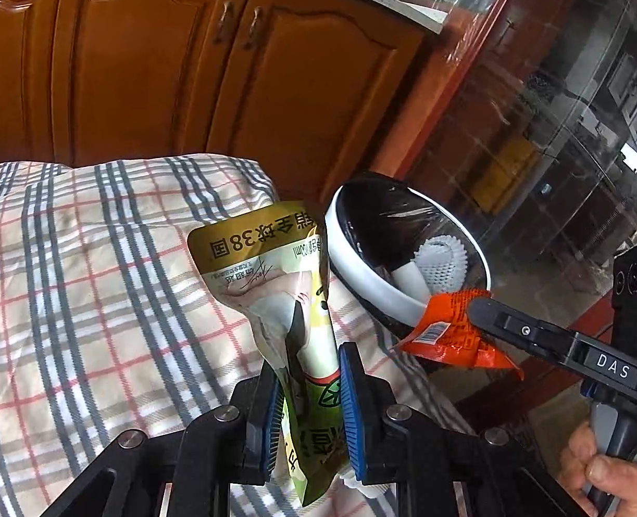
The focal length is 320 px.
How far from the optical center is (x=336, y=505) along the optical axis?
0.14m

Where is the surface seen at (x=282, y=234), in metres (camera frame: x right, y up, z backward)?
(-0.012, 0.008, -0.110)

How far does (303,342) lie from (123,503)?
3.02 inches

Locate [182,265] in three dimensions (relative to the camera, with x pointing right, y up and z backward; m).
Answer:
(-0.096, -0.004, -0.217)

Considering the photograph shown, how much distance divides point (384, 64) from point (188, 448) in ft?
2.85

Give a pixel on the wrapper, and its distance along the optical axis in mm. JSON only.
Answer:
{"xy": [448, 336], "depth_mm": 187}

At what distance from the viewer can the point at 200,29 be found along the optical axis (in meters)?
0.54

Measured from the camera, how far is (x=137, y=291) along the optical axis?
191mm

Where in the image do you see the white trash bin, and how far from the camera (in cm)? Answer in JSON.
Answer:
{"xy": [371, 279], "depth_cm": 27.5}

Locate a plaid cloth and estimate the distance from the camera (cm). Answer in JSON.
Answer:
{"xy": [47, 305], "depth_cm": 15.5}

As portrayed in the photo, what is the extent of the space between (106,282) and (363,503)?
21.0 cm

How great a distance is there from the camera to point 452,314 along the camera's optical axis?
19.6 cm

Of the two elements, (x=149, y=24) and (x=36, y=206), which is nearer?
(x=36, y=206)

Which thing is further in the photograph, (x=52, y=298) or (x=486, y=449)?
(x=52, y=298)

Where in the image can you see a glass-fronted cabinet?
[568,97]

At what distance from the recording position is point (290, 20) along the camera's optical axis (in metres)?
0.58

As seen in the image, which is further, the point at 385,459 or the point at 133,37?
the point at 133,37

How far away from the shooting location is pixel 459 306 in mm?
197

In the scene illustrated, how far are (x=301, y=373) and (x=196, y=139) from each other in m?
0.78

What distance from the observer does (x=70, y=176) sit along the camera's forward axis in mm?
236

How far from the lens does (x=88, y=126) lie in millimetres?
605
